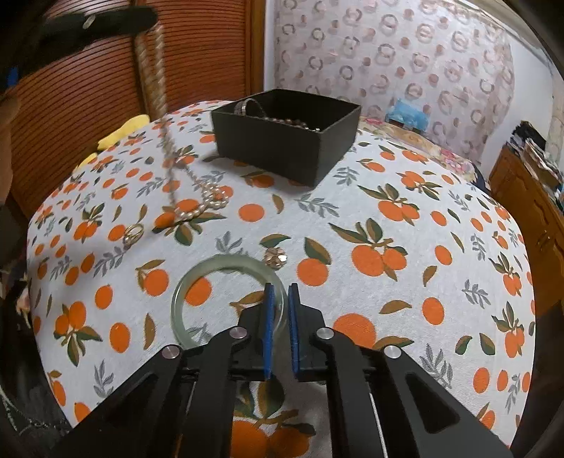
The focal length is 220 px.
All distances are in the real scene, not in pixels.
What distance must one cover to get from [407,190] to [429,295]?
0.403ft

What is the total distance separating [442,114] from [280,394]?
7.141 feet

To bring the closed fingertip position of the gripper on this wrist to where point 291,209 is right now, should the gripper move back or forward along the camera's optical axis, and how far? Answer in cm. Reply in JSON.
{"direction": "forward", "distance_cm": 5.0}

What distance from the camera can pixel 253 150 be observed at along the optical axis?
0.666ft

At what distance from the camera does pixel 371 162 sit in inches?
9.17

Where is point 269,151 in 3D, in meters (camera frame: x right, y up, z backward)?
(-0.011, 0.081, -0.193)

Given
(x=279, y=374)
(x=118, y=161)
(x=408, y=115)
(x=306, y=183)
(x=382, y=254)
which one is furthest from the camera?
(x=408, y=115)

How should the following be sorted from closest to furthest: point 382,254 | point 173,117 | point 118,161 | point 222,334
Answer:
point 222,334 → point 382,254 → point 118,161 → point 173,117

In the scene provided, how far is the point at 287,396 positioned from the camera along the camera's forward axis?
9.2 cm

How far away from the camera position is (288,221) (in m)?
0.170

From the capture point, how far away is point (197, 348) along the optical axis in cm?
7.1

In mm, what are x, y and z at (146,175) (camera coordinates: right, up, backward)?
(-161, 74, -217)

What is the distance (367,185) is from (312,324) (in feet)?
0.544

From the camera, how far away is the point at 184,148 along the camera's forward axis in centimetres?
25.6

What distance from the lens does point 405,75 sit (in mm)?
1247

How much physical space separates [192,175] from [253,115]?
116mm

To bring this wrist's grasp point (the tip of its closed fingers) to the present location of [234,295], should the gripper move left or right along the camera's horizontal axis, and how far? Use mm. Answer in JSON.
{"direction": "left", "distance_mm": 30}

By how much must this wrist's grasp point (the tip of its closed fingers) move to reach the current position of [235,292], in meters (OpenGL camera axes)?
(-0.029, 0.002, -0.002)

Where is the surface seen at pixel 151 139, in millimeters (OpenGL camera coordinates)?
(-217, 165, -291)

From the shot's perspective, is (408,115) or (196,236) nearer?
(196,236)

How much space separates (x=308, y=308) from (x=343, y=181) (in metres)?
0.149

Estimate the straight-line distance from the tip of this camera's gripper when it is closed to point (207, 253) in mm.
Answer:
63

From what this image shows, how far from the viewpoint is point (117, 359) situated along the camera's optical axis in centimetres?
9.3

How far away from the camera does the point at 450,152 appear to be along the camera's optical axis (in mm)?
972

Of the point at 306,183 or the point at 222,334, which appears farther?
the point at 306,183

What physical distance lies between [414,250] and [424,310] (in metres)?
0.052

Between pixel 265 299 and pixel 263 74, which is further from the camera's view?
pixel 263 74
